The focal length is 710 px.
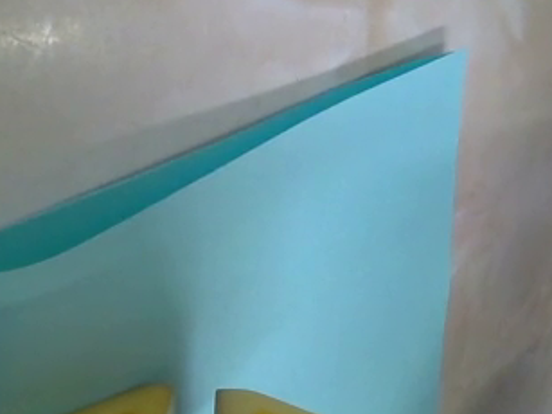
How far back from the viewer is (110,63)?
7.5 cm

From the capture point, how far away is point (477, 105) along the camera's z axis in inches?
5.72

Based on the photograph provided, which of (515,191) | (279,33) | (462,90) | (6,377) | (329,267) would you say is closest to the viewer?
(6,377)

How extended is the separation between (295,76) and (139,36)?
0.03 metres

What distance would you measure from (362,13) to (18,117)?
2.33 inches

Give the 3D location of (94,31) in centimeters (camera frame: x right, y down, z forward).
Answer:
(-1.9, -1.9, 7.3)

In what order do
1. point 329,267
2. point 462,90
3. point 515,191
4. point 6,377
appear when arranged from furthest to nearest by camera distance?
point 515,191 > point 462,90 > point 329,267 > point 6,377

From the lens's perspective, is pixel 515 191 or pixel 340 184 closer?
pixel 340 184

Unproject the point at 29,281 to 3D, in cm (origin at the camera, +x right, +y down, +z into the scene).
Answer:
(-2.6, 0.8, 7.3)

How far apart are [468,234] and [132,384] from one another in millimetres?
90

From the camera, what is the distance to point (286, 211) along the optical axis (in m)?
0.10

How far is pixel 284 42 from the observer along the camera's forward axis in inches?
3.80

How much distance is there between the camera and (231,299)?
10.0 cm

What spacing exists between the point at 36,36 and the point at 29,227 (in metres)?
0.02

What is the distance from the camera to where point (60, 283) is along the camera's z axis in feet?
0.25

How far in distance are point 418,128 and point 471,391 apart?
3.18 inches

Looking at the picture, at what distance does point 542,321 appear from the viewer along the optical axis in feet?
0.68

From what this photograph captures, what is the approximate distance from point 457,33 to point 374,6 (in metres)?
0.03

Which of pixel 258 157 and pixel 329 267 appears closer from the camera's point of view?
pixel 258 157

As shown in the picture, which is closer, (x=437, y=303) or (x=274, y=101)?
(x=274, y=101)

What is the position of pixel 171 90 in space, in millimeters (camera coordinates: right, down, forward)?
(-12, -14, 83)

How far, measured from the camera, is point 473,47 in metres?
0.14

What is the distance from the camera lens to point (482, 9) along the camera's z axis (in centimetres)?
13.7
